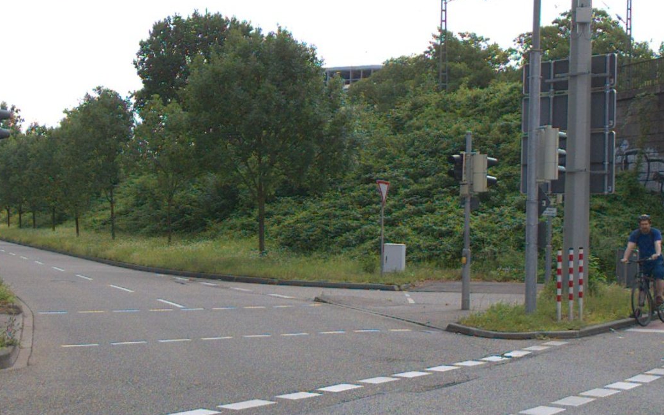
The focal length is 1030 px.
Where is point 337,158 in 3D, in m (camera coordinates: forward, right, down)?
(38.44, 0.18, -1.75)

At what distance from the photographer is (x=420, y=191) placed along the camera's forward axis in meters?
40.4

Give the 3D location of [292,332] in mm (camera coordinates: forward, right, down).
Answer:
(15513, -596, 1804)

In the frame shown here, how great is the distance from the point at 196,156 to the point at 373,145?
11.2m

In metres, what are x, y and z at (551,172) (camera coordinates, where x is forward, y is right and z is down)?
(21.86, 4.57, -0.69)

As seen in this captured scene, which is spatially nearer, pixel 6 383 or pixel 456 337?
pixel 6 383

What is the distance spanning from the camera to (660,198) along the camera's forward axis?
3840 centimetres

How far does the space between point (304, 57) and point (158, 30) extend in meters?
36.3

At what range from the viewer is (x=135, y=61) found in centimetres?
7099

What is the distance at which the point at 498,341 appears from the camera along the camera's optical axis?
1490cm

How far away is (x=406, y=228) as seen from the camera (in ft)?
121

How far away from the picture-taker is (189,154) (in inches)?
1555

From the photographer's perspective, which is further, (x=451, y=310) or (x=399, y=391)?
(x=451, y=310)

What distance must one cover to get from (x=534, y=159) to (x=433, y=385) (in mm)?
8509

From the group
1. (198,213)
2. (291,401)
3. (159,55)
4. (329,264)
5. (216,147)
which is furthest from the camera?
(159,55)

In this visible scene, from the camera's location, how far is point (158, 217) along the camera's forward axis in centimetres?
6584

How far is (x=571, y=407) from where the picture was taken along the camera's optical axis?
9.36m

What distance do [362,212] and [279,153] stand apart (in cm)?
503

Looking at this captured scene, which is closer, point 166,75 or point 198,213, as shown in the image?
point 198,213

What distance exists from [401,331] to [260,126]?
71.4 feet

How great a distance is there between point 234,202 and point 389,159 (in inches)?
515

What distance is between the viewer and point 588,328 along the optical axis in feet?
55.5

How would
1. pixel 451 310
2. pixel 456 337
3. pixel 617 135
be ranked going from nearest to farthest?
pixel 456 337
pixel 451 310
pixel 617 135
